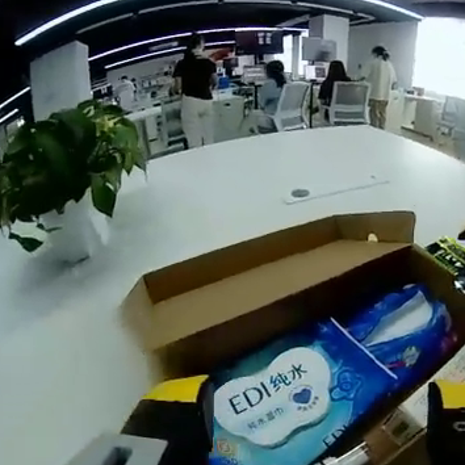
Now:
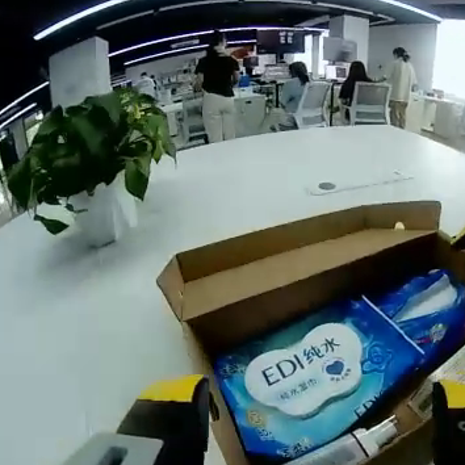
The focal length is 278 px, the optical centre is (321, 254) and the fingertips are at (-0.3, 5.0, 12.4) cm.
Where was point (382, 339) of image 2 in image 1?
[352, 364]
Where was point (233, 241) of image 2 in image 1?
[201, 258]
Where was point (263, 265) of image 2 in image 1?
[232, 284]
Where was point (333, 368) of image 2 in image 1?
[301, 396]
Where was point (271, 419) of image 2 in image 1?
[240, 448]
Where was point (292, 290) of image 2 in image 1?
[260, 312]
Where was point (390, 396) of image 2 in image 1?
[361, 424]
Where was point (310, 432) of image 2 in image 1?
[279, 462]
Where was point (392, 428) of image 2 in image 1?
[363, 456]
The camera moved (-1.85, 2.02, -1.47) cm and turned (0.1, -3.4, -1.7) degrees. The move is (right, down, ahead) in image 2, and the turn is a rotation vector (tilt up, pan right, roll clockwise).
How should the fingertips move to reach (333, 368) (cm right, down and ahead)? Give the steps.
In image 1: (301, 396)
Lens distortion: too large to triangulate
Estimated depth ≈ 22.5 cm
Right of the camera ≈ 1.0 cm
Down from the camera ≈ 9.8 cm
Offset = (right, down, depth) − fingertips = (1.0, 9.8, 22.5) − (-0.3, 5.0, 12.4) = (1.3, 4.8, 10.1) cm
Is that point where the fingertips would close? no
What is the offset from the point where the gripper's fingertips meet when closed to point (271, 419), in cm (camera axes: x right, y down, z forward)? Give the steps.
In image 1: (240, 448)
Lens distortion: too large to triangulate
Estimated depth ≈ 19.3 cm
Right of the camera ≈ -4.1 cm
Down from the camera ≈ 13.3 cm
Offset = (right, down, depth) − fingertips = (-4.1, 13.3, 19.3) − (-0.3, 5.0, 12.4) = (-3.8, 8.3, 6.9) cm
Is that point where the fingertips would close? no
